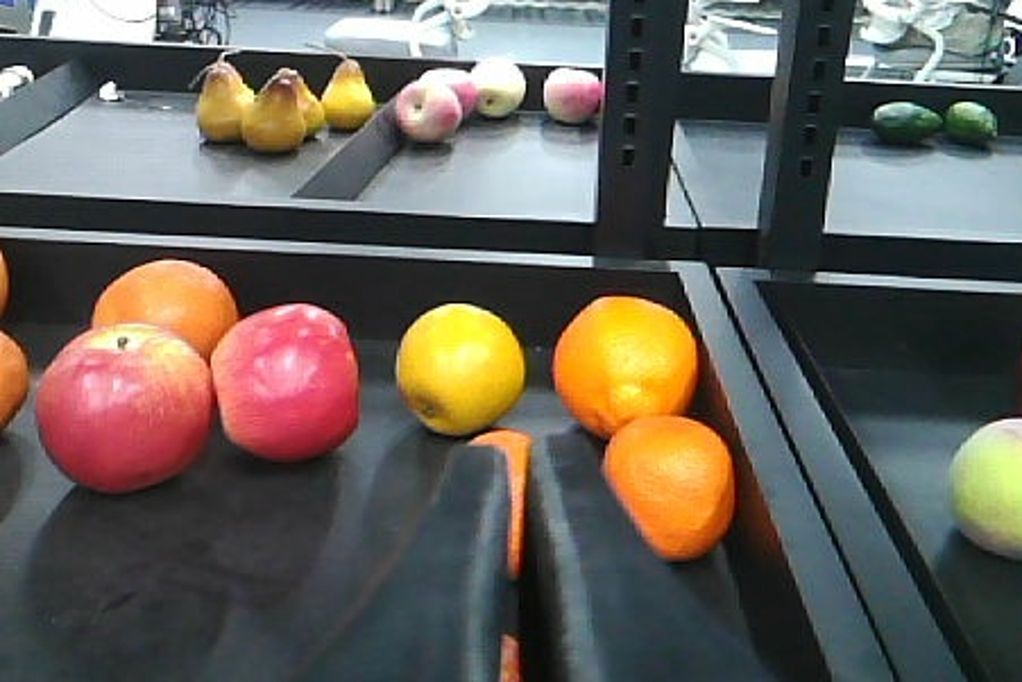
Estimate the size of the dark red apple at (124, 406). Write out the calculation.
True size ≈ 9.1 cm
Endpoints: (111, 326), (138, 487)
Apparent size = √((138 - 111)² + (487 - 326)²) = 163 px
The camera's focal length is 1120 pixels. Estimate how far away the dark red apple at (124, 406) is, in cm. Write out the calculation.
Depth = focal length × true size / apparent size = 1120 × 9.1 / 163 = 62.5 cm
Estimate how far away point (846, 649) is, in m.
0.44
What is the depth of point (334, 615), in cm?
54.4
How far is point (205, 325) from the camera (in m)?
0.72
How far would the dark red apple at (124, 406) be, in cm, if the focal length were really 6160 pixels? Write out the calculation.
Depth = focal length × true size / apparent size = 6160 × 9.1 / 163 = 343.9 cm
